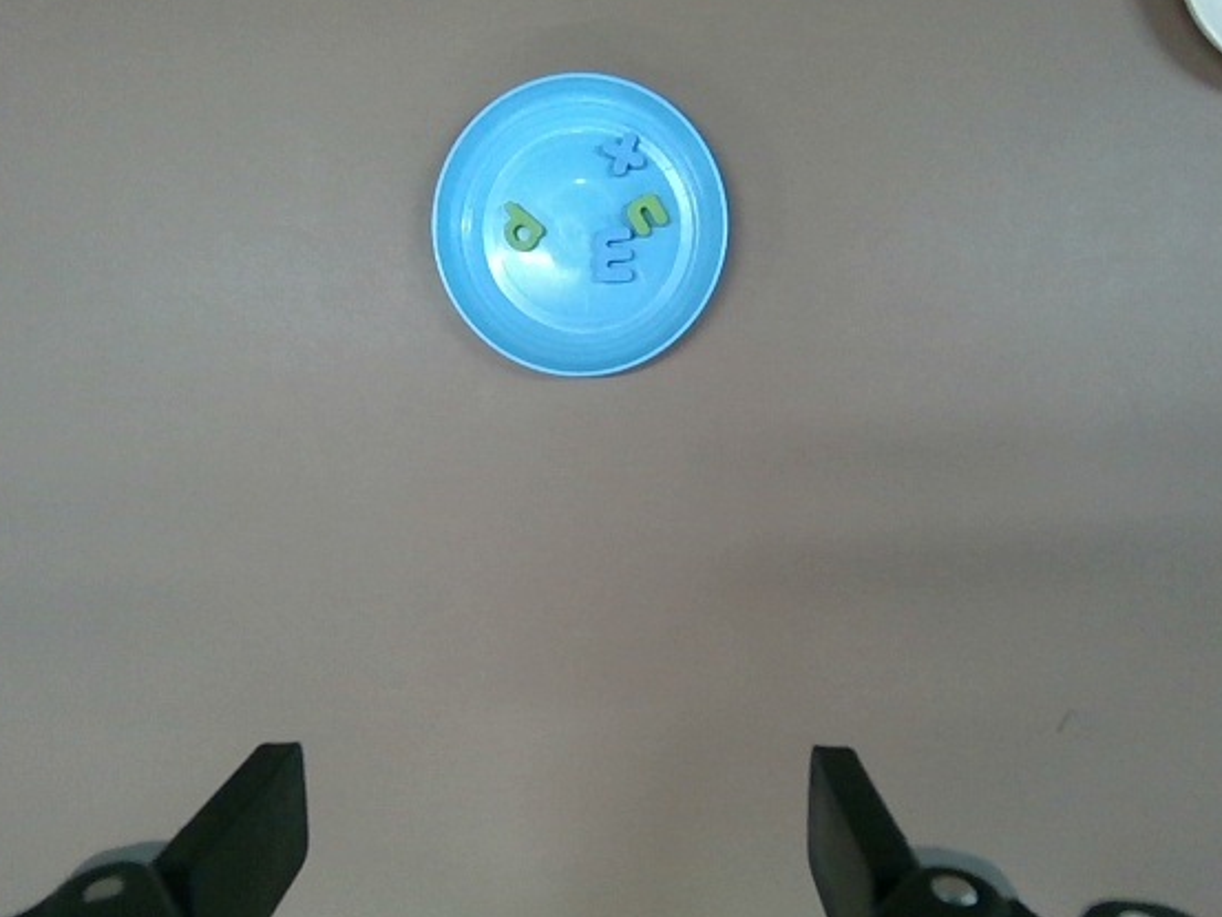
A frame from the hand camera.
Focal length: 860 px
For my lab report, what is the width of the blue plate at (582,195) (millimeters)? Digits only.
197

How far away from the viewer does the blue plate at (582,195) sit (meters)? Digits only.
0.590

